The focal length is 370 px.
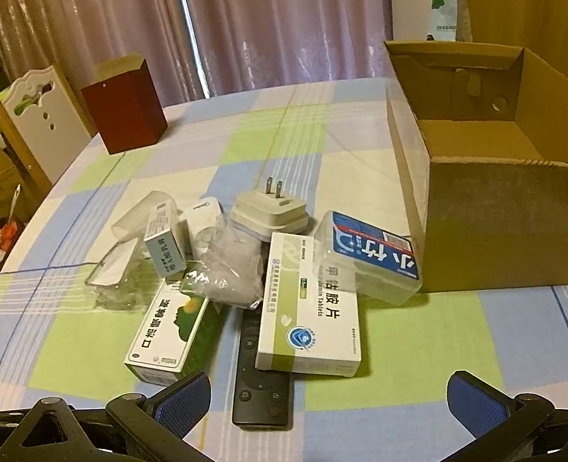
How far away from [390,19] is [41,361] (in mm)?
1514

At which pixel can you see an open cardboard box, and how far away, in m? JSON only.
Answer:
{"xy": [521, 173], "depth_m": 0.204}

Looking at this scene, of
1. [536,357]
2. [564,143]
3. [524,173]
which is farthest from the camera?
[564,143]

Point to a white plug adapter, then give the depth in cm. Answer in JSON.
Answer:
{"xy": [270, 211], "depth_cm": 34.8}

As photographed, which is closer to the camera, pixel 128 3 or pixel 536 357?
pixel 536 357

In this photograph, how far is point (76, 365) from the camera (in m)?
0.31

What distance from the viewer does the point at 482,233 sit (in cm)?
24.3

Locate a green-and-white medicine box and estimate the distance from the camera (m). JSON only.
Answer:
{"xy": [169, 328], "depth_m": 0.281}

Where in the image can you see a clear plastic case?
(367, 252)

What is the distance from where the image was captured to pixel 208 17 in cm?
136.9

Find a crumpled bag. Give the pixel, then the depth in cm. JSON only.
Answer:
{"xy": [232, 267], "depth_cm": 28.7}

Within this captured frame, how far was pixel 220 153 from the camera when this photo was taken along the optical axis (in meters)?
0.55

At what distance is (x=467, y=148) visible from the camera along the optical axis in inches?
17.64

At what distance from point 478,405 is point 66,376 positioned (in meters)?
0.35

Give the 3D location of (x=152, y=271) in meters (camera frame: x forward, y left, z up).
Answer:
(0.381, 0.141, -0.040)

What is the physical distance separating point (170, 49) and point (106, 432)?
1.68 metres

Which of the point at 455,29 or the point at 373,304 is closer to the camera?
the point at 373,304

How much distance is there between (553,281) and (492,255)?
0.259ft

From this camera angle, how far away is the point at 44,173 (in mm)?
1065

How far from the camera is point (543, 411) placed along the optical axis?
0.217ft

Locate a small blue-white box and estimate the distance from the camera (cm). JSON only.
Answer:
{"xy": [161, 237], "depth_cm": 30.4}

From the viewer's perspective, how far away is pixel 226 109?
67.8cm

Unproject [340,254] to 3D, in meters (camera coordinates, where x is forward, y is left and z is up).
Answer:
(0.265, -0.040, -0.017)
